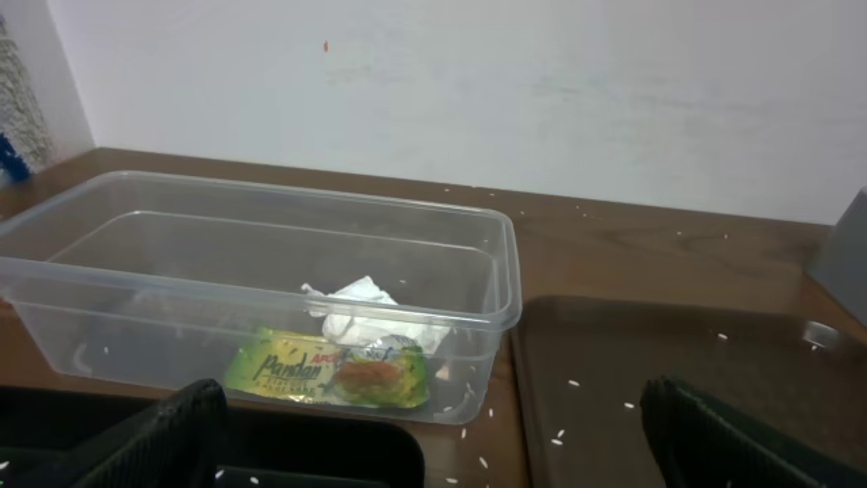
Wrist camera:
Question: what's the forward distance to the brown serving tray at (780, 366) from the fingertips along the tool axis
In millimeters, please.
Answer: 201 mm.

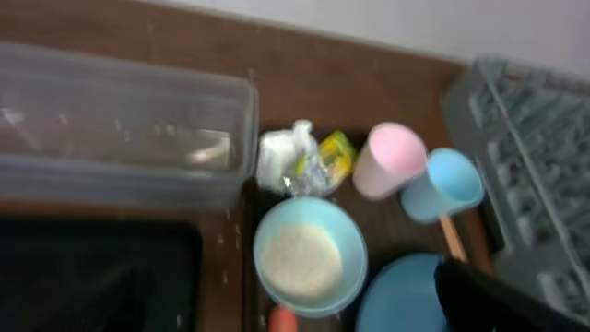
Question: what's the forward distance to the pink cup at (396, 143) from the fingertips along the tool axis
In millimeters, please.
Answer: 290 mm.

